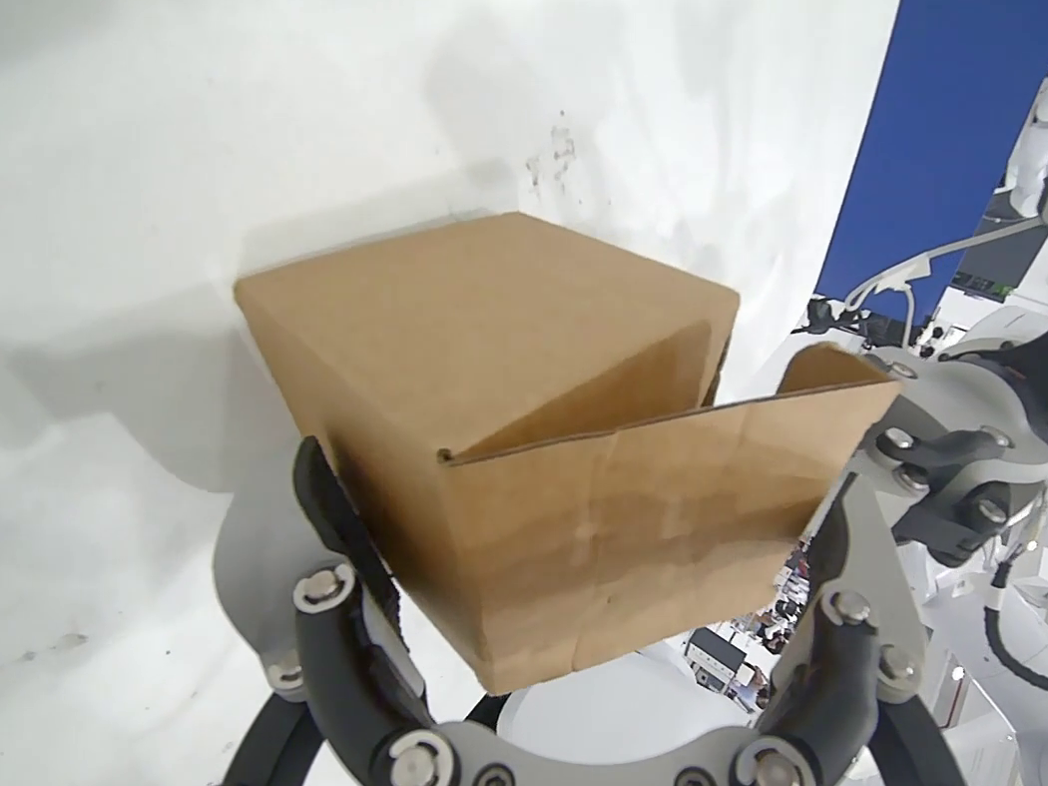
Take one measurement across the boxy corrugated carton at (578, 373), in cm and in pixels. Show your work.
Real size ≈ 12.0 cm
Opposite edges: (522, 214), (671, 634)
Size in the image = sqrt((671 - 522)^2 + (634 - 214)^2) = 446 px
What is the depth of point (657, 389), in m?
0.10
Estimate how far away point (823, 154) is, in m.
0.36
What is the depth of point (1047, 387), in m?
0.18
